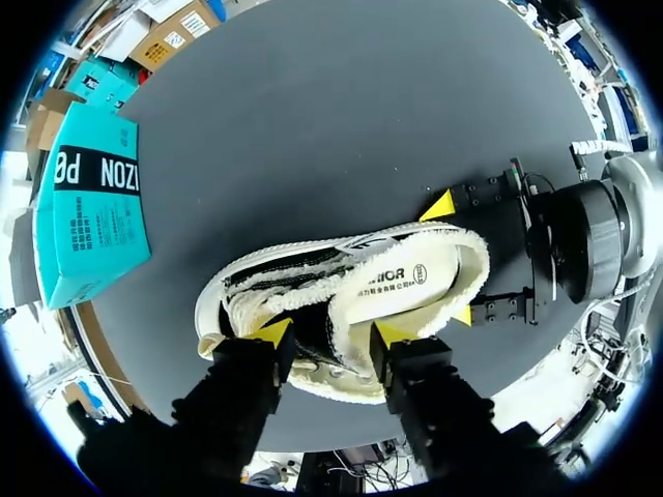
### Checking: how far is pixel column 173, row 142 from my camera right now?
approx. 20.0 centimetres

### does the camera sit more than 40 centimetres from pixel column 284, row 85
no

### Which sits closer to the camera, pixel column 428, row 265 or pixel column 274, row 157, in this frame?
pixel column 428, row 265

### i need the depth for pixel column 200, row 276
approx. 20.9 centimetres

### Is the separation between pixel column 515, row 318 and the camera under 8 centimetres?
no

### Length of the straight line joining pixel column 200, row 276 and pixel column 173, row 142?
approx. 17.4 centimetres

